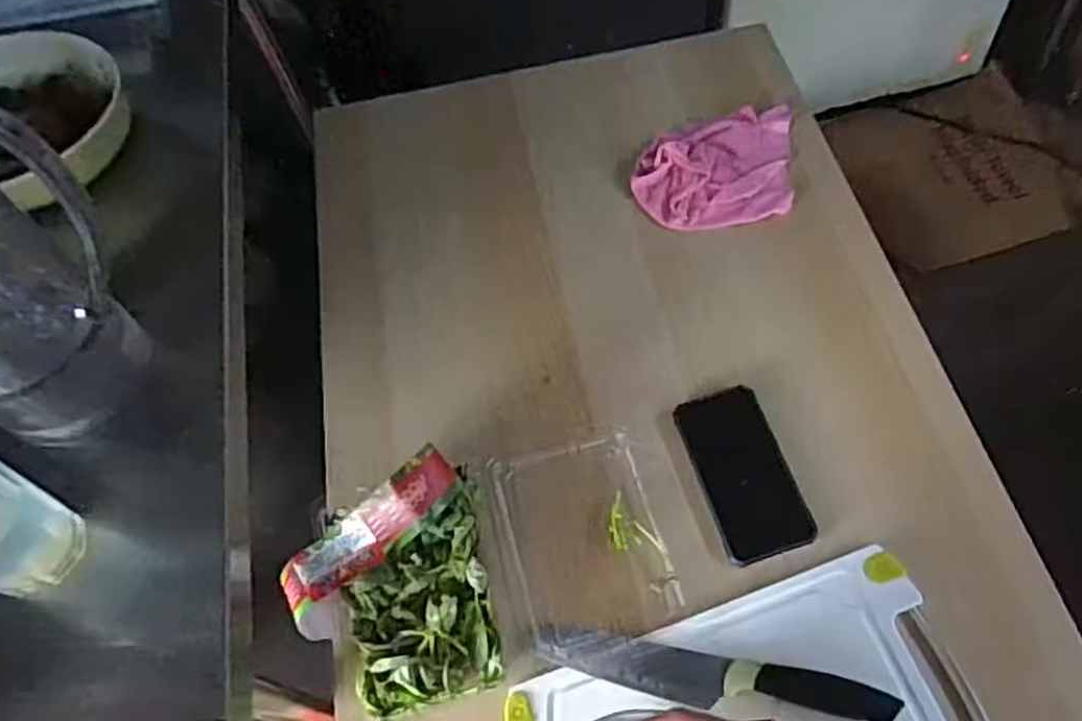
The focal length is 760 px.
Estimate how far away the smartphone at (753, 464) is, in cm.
68.9
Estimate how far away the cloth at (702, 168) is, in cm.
88.0
